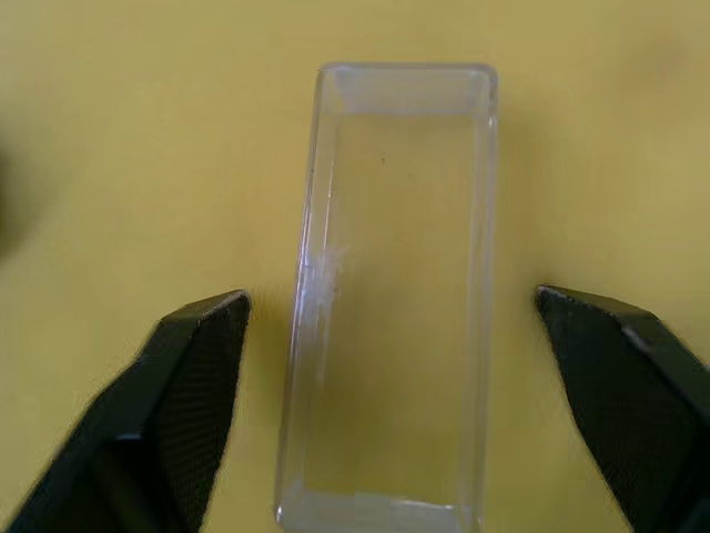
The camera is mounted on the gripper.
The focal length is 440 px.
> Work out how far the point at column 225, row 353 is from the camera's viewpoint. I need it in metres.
0.082
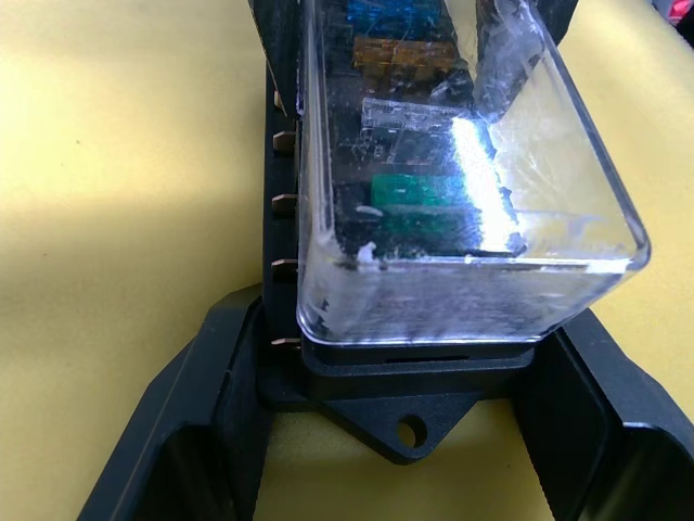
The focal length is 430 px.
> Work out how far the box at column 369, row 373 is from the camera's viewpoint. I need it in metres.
0.068
